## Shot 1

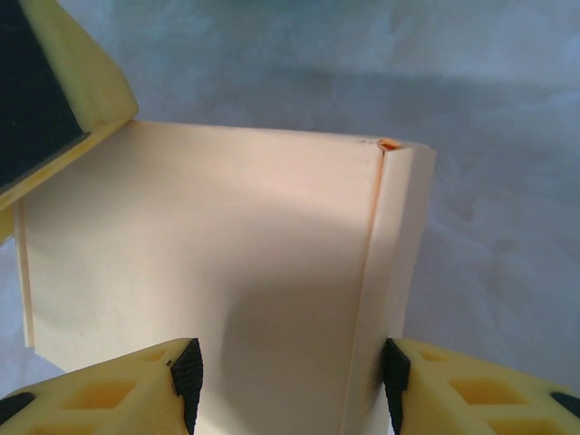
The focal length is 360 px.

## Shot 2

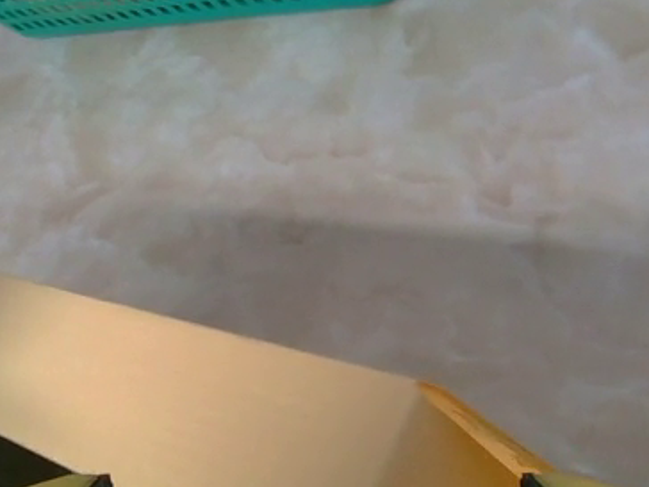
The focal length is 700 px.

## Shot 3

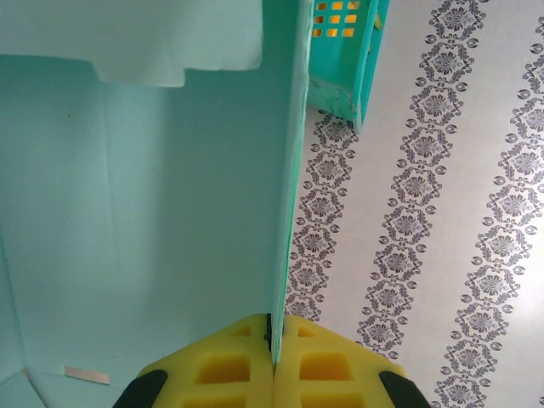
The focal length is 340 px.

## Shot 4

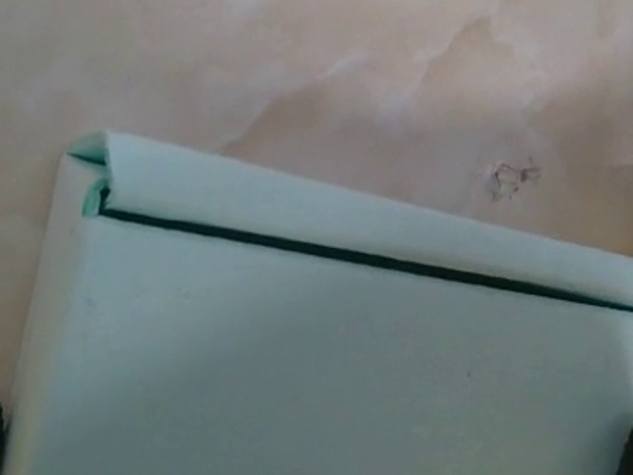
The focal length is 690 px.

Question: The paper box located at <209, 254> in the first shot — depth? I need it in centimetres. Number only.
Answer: 10.1

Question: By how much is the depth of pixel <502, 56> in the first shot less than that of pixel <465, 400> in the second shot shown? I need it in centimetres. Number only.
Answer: 8.5

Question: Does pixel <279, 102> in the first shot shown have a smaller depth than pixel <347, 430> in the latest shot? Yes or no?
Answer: No

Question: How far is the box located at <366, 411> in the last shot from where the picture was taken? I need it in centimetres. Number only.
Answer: 8.2

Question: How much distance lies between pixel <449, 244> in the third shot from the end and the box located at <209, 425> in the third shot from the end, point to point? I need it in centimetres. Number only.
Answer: 15.3

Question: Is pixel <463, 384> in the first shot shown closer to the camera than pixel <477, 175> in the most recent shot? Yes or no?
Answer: Yes

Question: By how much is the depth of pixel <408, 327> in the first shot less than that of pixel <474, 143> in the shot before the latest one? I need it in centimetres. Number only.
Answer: 32.9

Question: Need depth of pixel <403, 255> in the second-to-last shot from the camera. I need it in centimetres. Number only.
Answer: 51.0

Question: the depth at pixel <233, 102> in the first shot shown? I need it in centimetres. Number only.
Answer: 20.8

